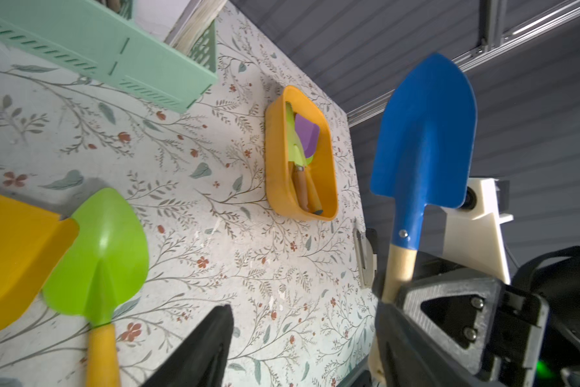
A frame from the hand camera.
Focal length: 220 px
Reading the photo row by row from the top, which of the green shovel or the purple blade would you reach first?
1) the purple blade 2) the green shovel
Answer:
1
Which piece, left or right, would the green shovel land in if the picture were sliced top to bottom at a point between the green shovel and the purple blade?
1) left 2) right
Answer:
1
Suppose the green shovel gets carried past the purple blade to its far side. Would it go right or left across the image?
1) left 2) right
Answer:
2
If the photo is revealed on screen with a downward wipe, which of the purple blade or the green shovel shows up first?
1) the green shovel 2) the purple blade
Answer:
2
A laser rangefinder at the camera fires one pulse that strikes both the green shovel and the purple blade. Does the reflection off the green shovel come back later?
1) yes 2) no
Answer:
2
